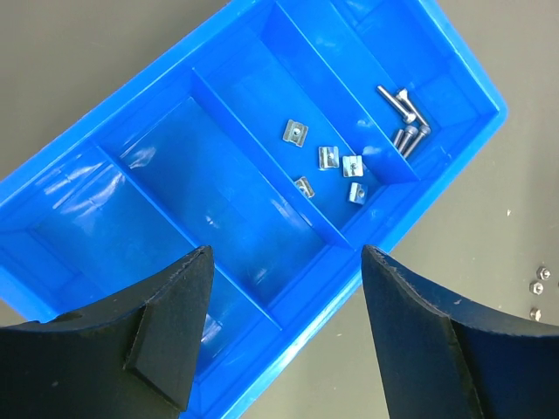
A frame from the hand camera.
How far are the pincers' tips from the hexagonal nut seen at [536, 287]? Answer in centimeters. Leave out the unit.

38.7

Is the small square nut seen at [295, 131] still farther away than 30 centimeters along the line the tool tip is pointing?

no

side-to-side offset of the small square nut seen at [295, 131] from fingertips
Answer in centimeters. Leave out the unit. Count left as positive.

-0.8

